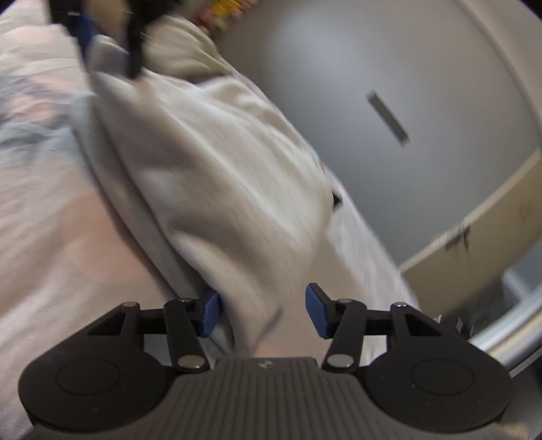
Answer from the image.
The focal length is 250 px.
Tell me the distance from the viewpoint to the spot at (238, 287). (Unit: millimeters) Approx. 124 millimeters
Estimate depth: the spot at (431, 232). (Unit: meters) Approx. 1.727 meters
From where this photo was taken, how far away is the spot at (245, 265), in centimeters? Approx. 13.1 centimeters
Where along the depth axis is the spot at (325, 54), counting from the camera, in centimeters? Approx. 155.6 centimeters
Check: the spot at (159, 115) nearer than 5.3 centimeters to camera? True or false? False
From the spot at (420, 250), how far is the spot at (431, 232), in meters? Approx. 0.177 meters
